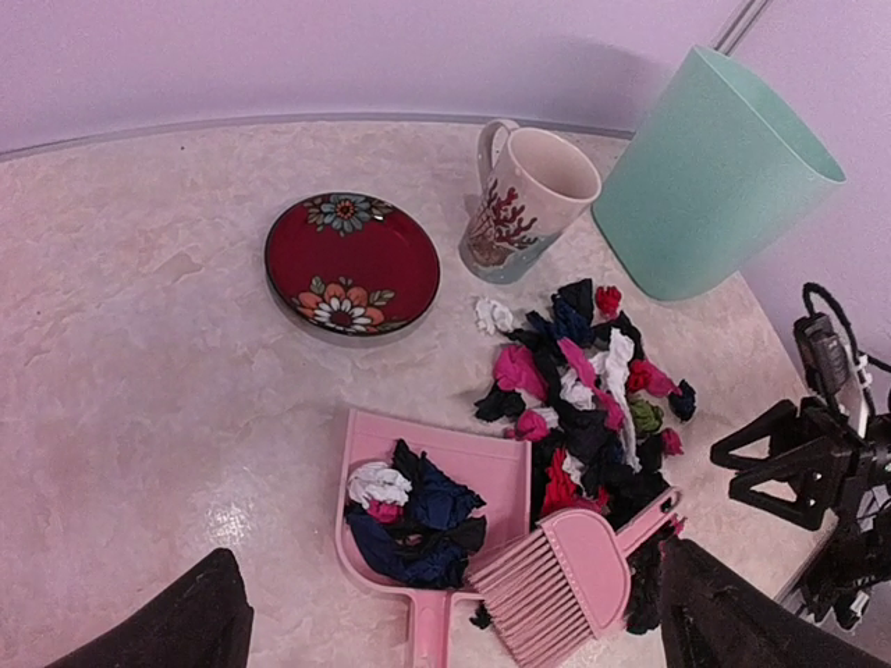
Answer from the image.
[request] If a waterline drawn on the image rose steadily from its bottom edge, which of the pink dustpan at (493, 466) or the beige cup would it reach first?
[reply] The pink dustpan
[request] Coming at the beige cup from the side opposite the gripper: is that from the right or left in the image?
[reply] Right
